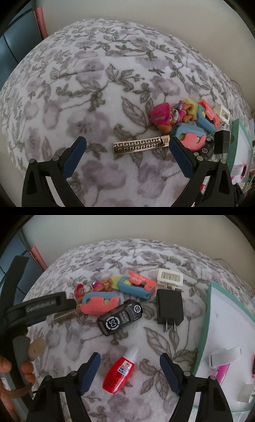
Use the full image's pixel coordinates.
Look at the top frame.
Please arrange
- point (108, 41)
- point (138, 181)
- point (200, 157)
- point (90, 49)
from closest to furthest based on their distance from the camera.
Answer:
point (200, 157) → point (138, 181) → point (90, 49) → point (108, 41)

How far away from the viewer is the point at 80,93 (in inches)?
6.35

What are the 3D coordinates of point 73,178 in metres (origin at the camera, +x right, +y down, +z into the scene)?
(-0.082, 0.106, 0.105)

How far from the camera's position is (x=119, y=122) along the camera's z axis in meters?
0.15

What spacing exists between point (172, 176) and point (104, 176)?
107 millimetres

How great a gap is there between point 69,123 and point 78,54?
18.9cm

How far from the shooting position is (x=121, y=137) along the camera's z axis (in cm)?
13.9

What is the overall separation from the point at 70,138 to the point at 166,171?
158 mm

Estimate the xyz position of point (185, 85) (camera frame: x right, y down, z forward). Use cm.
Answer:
(13.3, -5.6, 19.2)

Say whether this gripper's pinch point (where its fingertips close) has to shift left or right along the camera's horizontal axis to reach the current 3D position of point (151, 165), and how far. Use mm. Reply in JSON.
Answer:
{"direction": "right", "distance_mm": 36}

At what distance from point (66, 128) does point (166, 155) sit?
166mm

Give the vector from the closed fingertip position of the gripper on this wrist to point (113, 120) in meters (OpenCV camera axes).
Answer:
(-0.021, -0.019, 0.018)

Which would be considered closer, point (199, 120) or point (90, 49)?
point (199, 120)

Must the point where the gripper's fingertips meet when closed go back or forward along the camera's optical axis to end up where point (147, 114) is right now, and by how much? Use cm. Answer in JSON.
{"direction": "forward", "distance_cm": 2.6}

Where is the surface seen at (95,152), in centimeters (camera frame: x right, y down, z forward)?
(-4.6, 6.3, 12.6)

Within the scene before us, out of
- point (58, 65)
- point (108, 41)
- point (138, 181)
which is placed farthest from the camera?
point (108, 41)

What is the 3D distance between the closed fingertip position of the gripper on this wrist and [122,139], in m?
0.01

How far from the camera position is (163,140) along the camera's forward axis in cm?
12.3

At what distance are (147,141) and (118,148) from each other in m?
0.04

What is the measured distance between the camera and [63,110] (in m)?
0.15

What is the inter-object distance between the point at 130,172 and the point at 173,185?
81 millimetres

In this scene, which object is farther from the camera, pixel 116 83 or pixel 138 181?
pixel 116 83

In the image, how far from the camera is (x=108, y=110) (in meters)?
0.15

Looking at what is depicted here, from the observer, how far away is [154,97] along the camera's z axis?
0.561ft

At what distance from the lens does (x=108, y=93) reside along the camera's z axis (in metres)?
0.17

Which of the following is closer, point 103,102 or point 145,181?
point 145,181

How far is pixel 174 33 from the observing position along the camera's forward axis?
0.31 metres
